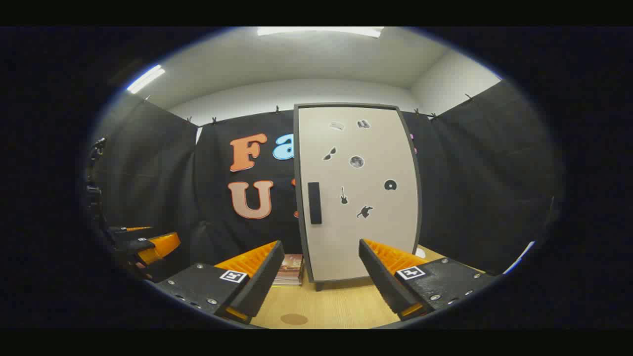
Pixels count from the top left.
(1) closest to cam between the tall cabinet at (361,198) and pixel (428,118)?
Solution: tall cabinet at (361,198)
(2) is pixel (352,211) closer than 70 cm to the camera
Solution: yes
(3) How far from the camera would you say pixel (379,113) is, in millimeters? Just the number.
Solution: 394
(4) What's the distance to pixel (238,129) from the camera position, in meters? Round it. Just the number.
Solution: 0.82
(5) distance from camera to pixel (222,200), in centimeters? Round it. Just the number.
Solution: 85
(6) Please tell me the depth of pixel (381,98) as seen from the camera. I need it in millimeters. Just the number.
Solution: 1038
